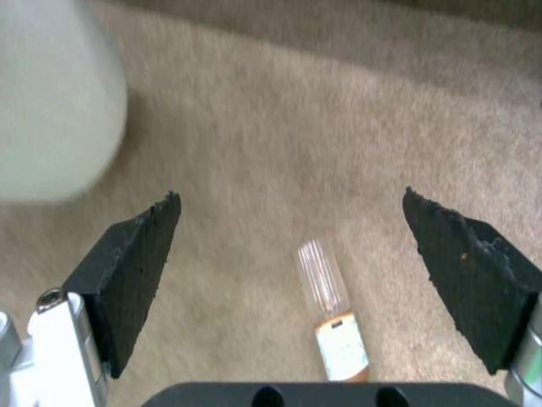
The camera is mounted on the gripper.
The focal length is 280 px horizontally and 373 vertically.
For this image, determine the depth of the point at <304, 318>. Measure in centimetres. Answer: 39.2 cm
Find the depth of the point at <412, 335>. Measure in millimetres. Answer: 378 mm
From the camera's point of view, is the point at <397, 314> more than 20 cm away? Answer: yes
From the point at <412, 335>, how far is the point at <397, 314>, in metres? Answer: 0.028 m
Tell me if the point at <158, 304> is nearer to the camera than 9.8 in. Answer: no
